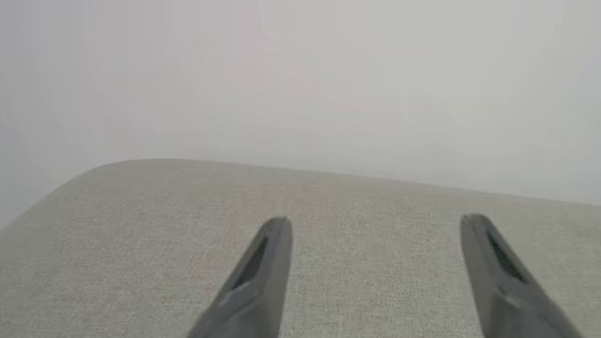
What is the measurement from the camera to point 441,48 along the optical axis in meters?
0.567

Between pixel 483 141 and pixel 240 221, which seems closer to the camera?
pixel 240 221

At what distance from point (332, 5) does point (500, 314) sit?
0.543m

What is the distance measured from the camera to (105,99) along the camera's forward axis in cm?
66.4

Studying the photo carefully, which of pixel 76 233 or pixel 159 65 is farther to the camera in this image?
pixel 159 65

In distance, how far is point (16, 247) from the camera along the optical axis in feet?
1.306

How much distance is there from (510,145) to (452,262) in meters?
0.358

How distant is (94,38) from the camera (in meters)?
0.622

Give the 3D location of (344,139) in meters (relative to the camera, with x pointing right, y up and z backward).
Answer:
(0.069, 0.045, -0.647)

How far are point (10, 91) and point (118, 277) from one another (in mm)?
470

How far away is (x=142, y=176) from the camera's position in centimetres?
51.3

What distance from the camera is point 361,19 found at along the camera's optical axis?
562 mm

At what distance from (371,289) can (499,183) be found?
430 mm

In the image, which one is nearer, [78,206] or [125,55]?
[78,206]

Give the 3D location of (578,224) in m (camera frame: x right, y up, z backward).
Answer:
(0.295, -0.060, -0.410)

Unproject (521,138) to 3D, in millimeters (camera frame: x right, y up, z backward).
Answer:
(342, 47, -612)

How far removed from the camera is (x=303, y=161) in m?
0.669

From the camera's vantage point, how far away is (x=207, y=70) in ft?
2.046

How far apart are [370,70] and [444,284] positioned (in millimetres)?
358

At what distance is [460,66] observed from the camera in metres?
0.574

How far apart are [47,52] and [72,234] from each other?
34.7 cm
